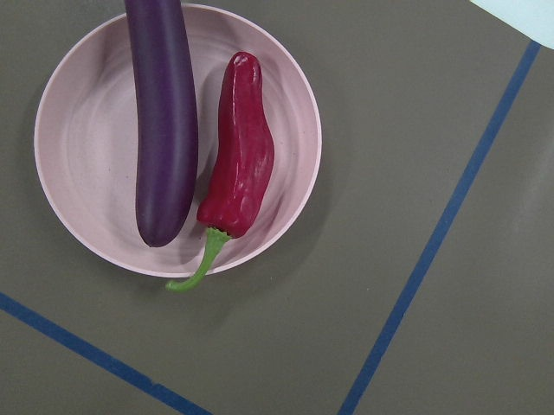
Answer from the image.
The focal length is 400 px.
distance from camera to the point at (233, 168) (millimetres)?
272 mm
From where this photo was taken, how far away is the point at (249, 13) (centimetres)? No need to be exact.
33 cm
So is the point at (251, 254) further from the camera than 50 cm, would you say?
no
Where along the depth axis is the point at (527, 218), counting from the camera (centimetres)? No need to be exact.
32 cm
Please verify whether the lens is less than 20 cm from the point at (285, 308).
no
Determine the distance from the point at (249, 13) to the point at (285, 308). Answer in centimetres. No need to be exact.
24 cm
